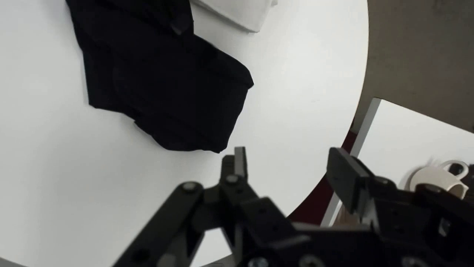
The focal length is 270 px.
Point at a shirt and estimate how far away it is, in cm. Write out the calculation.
Location: (166, 85)
Edges: (85, 76), (251, 76)
Size in pixels = 251 - 85 = 166 px
True size ≈ 28.6 cm
Depth = focal length · true size / size in pixels = 270 · 28.6 / 166 = 46.5 cm
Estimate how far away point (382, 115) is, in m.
0.709
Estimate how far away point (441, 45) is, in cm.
173.9
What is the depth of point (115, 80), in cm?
45.1
